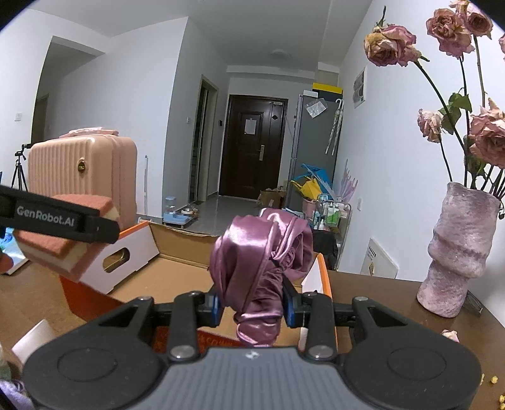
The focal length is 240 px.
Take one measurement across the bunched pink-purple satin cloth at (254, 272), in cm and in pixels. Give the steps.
Physical span ≈ 3.7 cm
Edge pixels: (211, 252), (282, 285)
Span in the image = sqrt((282 - 211)^2 + (285 - 252)^2) = 78 px
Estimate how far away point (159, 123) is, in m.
2.384
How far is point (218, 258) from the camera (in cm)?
10.2
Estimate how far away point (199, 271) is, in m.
0.408
